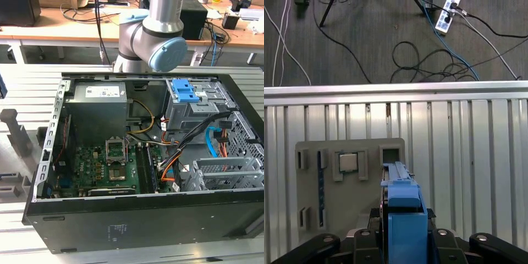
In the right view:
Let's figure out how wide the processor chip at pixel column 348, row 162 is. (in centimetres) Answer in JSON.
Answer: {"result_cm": 3.2}
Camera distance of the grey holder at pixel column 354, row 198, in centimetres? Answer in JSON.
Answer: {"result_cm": 41.2}
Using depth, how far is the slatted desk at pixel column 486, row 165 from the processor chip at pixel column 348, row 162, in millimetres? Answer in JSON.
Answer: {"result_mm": 268}
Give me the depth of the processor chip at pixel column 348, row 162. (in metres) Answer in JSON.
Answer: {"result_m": 0.405}
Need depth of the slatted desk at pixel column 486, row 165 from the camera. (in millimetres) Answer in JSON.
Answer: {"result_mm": 426}
